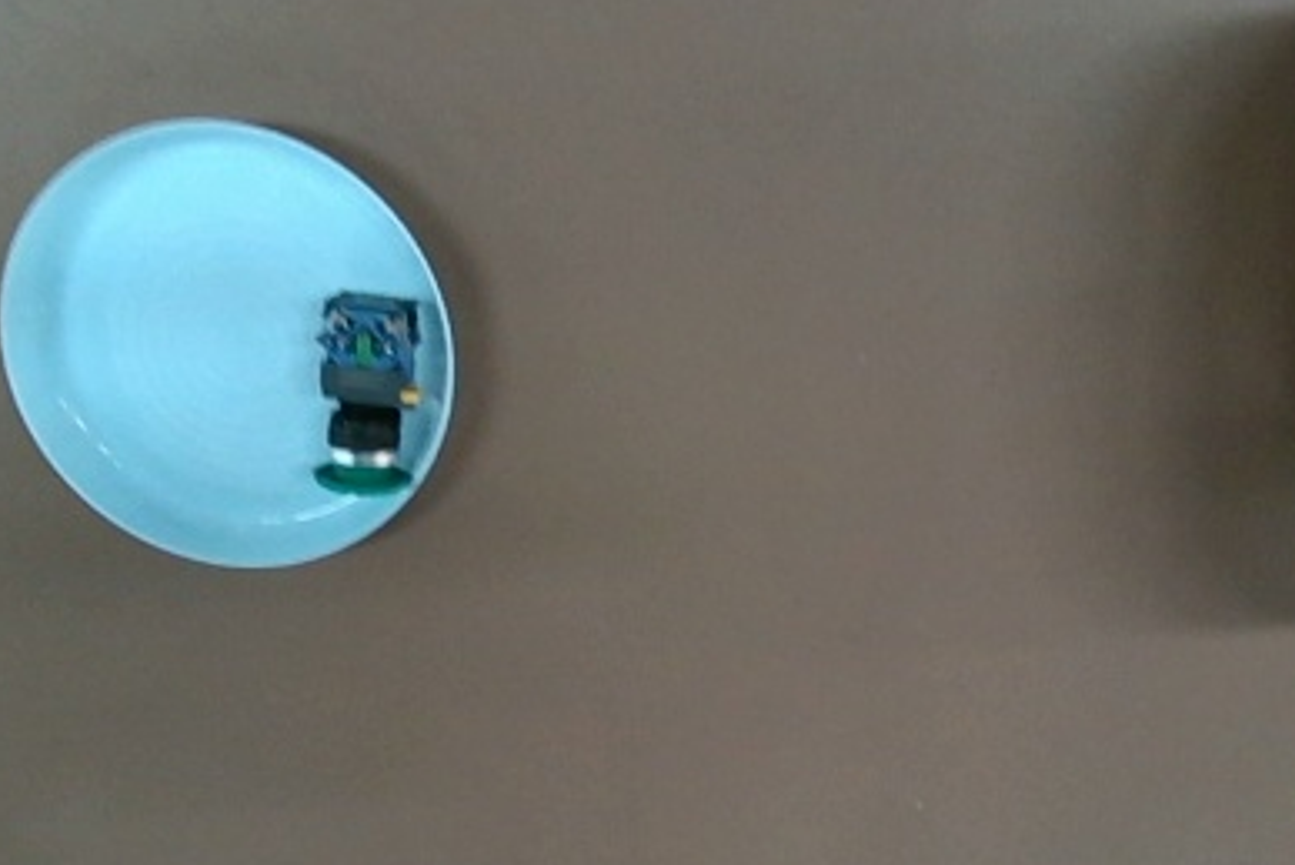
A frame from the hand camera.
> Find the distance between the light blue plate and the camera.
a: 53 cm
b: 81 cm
a
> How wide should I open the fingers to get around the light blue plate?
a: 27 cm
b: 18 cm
b
